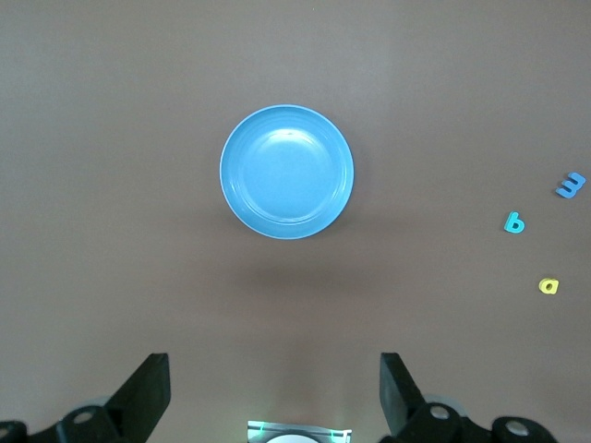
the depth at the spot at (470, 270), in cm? ~57.4cm
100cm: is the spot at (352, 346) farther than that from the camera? No
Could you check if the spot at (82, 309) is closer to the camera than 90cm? Yes
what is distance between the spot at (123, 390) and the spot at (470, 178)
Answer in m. ~0.542m
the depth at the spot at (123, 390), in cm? ~11.9cm
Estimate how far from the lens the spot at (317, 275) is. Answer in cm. ~58.8cm
